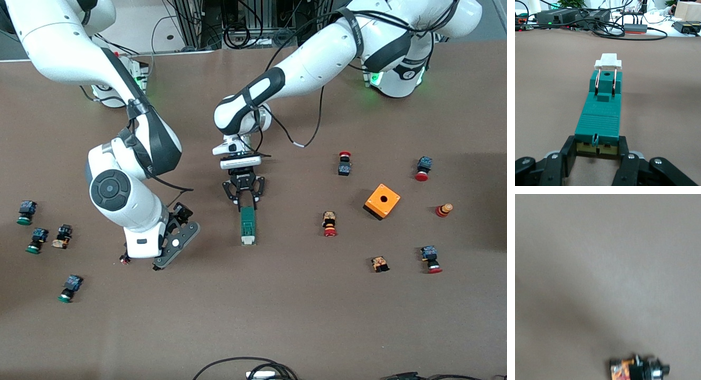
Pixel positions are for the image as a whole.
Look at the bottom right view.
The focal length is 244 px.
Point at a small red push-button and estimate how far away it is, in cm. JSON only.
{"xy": [637, 372], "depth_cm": 31.0}
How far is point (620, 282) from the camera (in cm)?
32.9
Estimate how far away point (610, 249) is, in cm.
32.5
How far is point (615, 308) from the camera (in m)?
0.333
